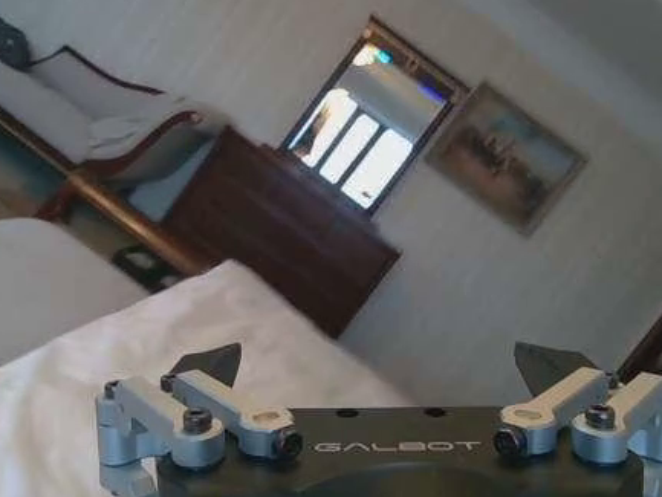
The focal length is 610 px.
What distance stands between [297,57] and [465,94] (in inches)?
40.54

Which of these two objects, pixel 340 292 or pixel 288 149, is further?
pixel 288 149

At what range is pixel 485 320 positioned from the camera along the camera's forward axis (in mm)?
3704

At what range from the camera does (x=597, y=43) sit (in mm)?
3279

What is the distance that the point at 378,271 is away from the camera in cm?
323.9

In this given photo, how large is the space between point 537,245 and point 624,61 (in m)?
1.157

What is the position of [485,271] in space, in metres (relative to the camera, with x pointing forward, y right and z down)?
(3.672, 0.944, 0.137)

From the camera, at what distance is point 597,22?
10.080ft

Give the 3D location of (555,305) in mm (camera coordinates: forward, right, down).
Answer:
(3675, 1377, 344)

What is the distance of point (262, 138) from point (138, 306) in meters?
2.557

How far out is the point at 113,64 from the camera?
3.619 m

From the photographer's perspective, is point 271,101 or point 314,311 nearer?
point 314,311

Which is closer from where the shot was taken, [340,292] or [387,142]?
[340,292]

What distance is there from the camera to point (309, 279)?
325.9 centimetres

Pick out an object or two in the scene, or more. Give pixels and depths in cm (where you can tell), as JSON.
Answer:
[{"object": "dark dresser", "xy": [275, 227], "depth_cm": 323.4}, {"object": "mirror", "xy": [367, 132]}]

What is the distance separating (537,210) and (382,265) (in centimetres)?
109.2

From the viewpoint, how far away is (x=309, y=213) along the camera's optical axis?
10.567 feet

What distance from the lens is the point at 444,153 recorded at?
3.595 m
